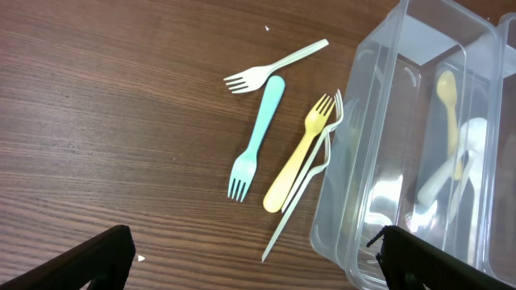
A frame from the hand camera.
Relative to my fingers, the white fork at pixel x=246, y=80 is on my left.
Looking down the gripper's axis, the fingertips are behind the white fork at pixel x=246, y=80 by 246 millimeters.
